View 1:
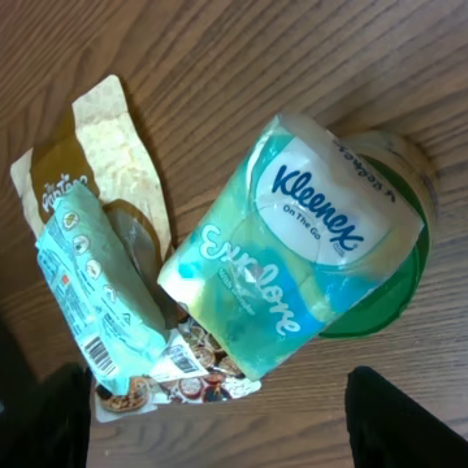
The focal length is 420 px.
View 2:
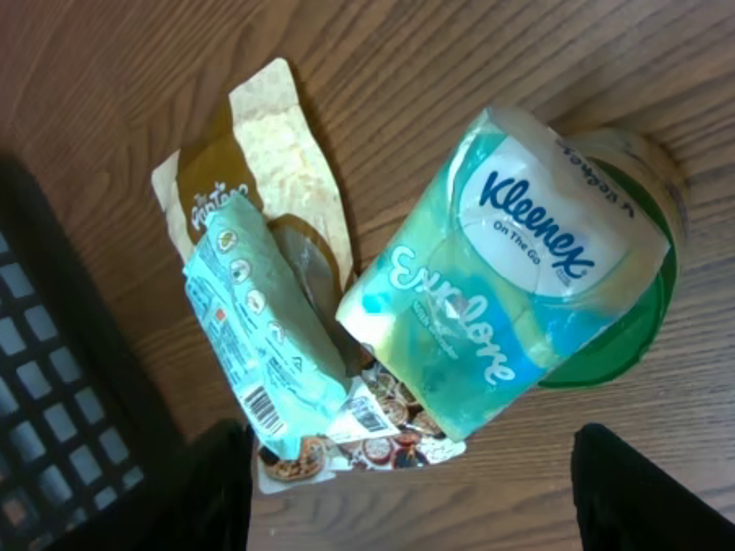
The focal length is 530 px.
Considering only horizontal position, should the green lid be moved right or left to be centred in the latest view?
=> left
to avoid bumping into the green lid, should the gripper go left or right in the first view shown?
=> left
